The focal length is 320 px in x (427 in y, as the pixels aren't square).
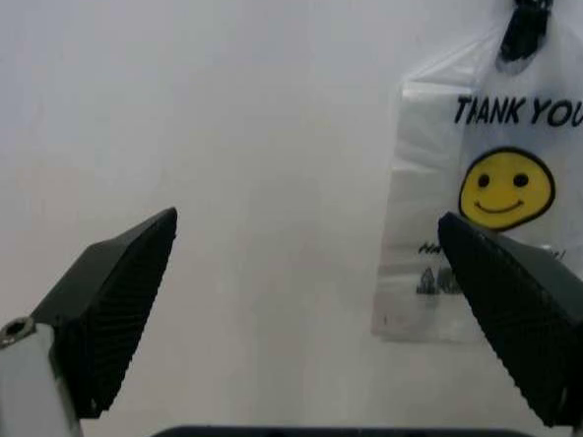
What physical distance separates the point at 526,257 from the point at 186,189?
0.400 meters

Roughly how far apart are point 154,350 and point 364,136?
39.7cm

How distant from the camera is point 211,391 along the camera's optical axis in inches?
20.34

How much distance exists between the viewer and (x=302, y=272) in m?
0.467

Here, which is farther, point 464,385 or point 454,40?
point 464,385

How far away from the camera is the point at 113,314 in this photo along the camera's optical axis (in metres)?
0.081

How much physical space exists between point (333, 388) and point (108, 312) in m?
0.496

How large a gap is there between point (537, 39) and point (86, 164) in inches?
22.84

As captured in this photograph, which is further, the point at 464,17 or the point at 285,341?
the point at 285,341

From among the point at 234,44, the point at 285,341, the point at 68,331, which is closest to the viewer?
the point at 68,331

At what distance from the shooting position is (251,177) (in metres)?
0.428

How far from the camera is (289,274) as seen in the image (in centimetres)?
46.7

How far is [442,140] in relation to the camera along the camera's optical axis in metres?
0.410

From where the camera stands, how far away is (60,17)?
0.368 meters

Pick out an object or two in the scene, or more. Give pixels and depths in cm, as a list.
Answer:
- garbage bag [481,205]: 43.9 cm

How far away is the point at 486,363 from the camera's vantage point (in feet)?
1.706

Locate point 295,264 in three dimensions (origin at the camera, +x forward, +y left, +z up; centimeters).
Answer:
(46.3, -0.6, -4.9)

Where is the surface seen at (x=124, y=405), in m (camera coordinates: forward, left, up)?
(0.520, 0.277, -0.232)
